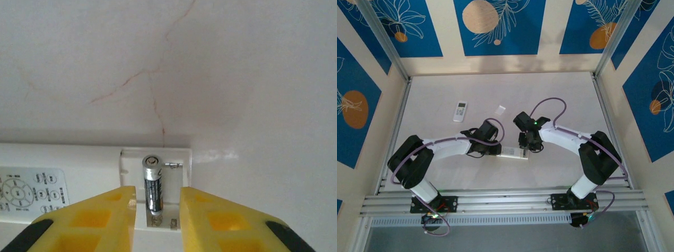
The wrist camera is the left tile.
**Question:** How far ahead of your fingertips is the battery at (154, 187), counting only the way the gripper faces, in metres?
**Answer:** approx. 0.021 metres

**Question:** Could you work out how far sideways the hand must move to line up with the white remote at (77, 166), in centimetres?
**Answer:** 4.5 centimetres to the left

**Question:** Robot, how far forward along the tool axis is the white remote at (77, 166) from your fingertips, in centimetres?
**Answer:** approx. 2.8 centimetres

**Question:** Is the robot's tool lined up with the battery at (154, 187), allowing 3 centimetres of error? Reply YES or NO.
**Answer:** YES

